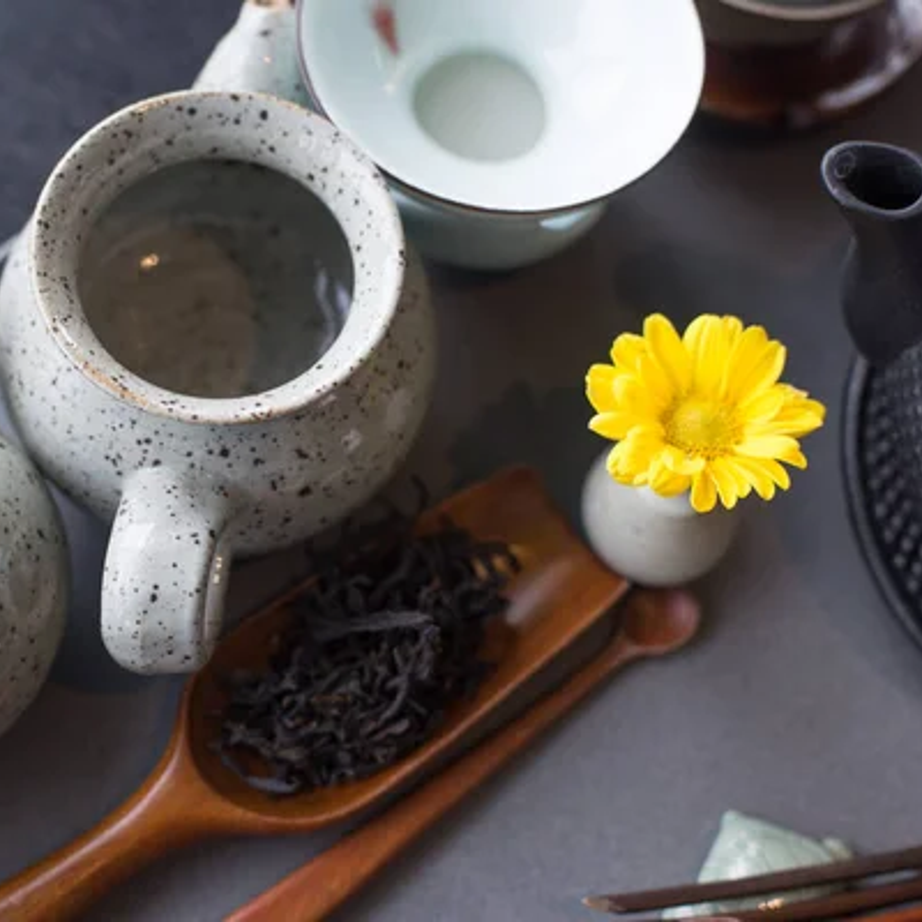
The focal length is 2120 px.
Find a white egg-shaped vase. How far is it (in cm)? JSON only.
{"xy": [653, 531], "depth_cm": 50.3}
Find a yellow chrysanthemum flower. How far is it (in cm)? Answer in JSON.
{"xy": [701, 411], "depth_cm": 46.8}
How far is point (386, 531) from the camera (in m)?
0.53
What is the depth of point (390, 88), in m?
0.54
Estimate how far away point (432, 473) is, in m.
0.55
